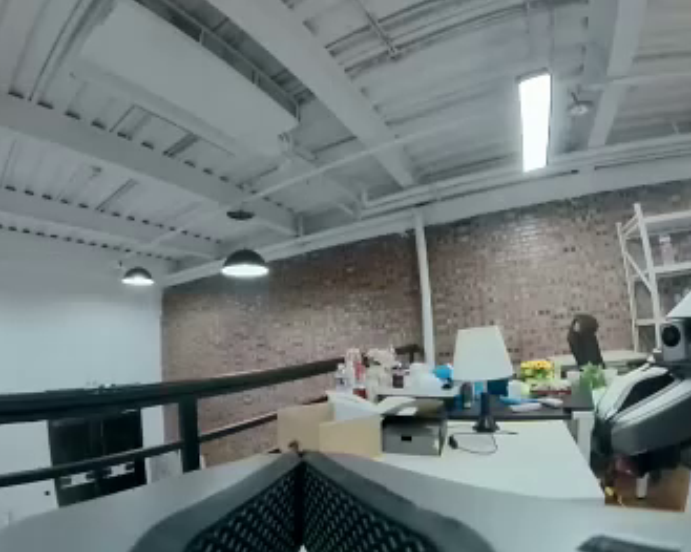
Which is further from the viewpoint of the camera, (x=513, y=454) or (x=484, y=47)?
(x=484, y=47)

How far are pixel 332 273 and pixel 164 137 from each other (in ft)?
8.865

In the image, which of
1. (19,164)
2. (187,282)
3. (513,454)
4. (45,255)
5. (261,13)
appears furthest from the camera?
(187,282)

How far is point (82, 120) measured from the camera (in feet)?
6.547

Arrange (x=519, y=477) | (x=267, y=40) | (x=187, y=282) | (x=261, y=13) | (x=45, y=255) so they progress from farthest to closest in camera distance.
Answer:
(x=187, y=282)
(x=45, y=255)
(x=267, y=40)
(x=261, y=13)
(x=519, y=477)

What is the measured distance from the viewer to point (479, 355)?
1.045m

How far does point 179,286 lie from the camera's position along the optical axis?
19.355 feet

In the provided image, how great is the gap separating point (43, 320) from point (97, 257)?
152.5 cm

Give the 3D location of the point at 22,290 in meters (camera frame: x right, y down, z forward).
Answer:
(-5.045, 0.177, 3.492)

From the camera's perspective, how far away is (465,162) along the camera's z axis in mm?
3579

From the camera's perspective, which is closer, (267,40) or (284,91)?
(267,40)

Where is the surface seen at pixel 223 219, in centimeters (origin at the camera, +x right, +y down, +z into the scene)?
(-182.9, -87.9, 454.3)

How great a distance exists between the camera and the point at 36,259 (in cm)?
377.0

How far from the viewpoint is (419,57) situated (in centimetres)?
206.2

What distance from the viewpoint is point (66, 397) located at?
25.35 inches

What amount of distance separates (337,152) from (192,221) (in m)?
2.231

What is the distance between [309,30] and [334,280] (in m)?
3.099

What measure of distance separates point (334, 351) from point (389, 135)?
9.021ft

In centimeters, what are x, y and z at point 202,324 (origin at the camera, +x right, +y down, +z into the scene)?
(-262.1, 88.9, 541.7)

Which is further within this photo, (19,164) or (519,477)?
(19,164)

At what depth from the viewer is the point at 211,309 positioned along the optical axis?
5.372m

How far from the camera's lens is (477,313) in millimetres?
3451

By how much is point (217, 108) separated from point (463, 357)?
6.688 ft
